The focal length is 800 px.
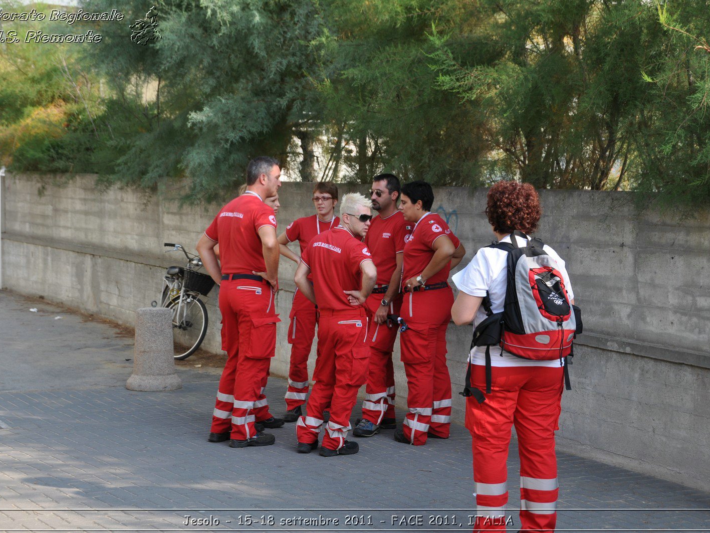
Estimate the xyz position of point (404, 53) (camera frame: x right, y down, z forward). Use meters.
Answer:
(0.44, -1.91, 7.16)

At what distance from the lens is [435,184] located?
792 centimetres

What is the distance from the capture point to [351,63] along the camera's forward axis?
802 centimetres

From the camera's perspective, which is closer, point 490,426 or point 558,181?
point 490,426

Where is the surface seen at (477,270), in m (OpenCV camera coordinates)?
(0.68, 0.02, 4.40)

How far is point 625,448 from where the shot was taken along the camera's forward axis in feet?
19.9

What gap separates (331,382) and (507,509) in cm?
185

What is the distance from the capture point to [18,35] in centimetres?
1590

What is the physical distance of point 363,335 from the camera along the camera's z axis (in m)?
6.37

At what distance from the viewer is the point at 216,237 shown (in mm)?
7010

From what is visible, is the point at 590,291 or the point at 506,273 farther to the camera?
the point at 590,291

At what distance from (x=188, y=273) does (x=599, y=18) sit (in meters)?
6.29

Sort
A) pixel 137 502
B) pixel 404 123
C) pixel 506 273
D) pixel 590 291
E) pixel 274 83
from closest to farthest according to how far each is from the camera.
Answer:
pixel 506 273 < pixel 137 502 < pixel 590 291 < pixel 404 123 < pixel 274 83

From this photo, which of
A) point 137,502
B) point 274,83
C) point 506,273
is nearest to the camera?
point 506,273

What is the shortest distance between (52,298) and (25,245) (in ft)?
5.55

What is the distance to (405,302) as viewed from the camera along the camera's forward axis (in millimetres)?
6855

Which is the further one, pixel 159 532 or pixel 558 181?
pixel 558 181

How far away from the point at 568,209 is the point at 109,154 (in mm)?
9185

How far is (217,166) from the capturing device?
9.89 meters

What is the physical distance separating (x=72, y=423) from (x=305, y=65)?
491 cm

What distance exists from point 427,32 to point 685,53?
8.59 feet

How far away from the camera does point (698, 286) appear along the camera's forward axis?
18.3 feet

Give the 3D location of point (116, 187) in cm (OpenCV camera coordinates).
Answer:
(-394, -131, 1315)
